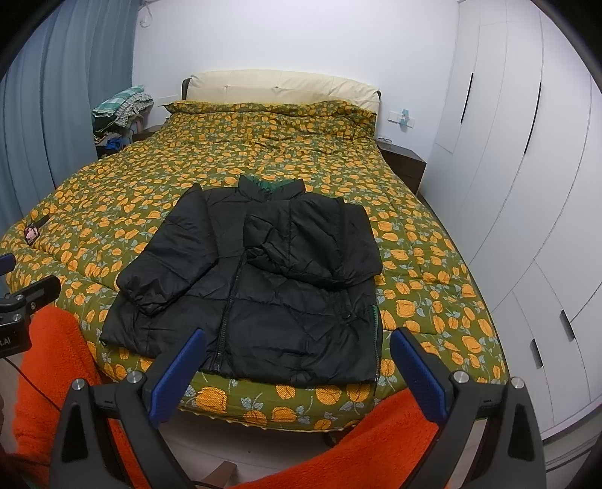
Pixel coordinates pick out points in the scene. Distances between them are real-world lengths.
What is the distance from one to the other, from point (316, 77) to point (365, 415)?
1.997m

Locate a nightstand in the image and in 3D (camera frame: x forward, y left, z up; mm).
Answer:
(405, 161), at (1538, -847, 759)

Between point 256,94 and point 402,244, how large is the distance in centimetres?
161.4

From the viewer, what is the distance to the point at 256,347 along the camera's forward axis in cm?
31.2

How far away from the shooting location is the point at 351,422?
0.285 metres

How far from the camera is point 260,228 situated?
43.6cm

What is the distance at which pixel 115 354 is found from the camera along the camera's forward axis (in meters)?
0.290

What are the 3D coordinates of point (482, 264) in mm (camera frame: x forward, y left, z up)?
(1046, -1117, -31)

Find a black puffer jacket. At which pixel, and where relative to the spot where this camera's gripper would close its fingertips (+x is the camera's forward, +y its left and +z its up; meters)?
[263, 285], offset (0.276, 0.059, -0.011)

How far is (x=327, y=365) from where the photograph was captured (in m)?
0.296

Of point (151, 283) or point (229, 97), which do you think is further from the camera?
point (229, 97)

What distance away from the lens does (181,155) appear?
1.024 m

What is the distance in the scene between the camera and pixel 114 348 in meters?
0.295

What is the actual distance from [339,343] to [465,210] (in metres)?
1.525

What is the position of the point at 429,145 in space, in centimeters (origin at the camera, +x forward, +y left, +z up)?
(171.3, -125.6, 107.5)

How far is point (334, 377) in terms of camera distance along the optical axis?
0.282 metres

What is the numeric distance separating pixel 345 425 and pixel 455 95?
226.0cm

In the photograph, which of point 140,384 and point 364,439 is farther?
point 364,439

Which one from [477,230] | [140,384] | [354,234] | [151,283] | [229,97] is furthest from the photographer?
[229,97]
